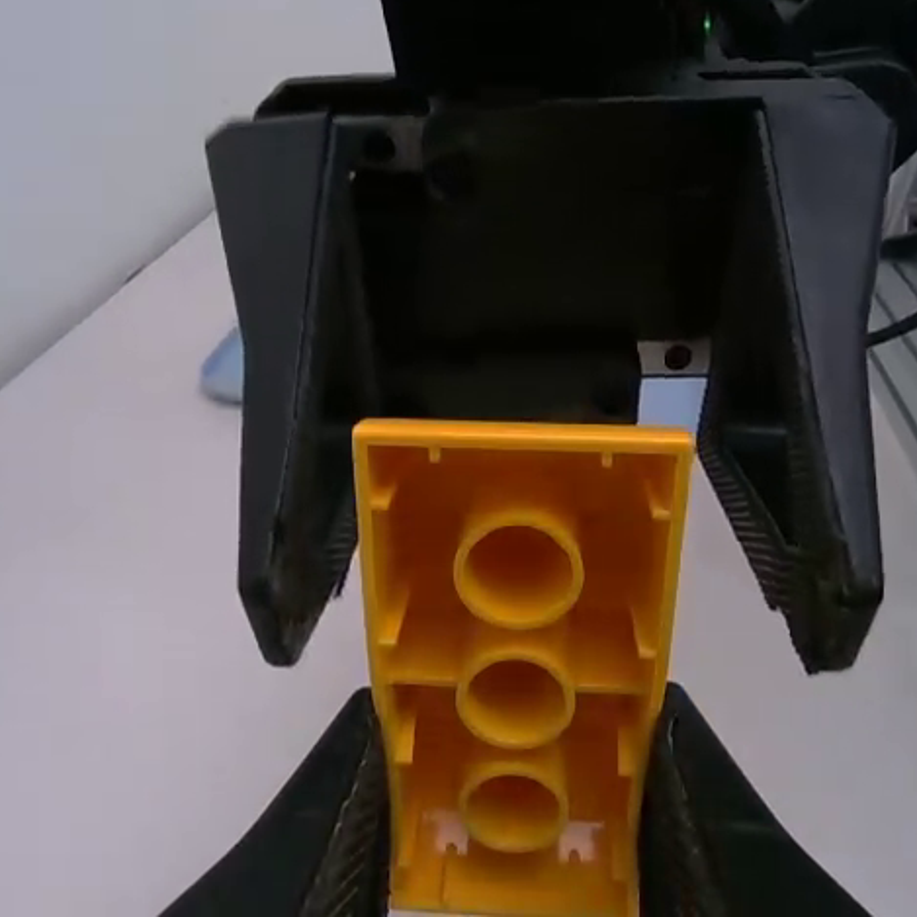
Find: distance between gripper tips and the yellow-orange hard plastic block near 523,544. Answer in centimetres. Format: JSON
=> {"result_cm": 2.7}
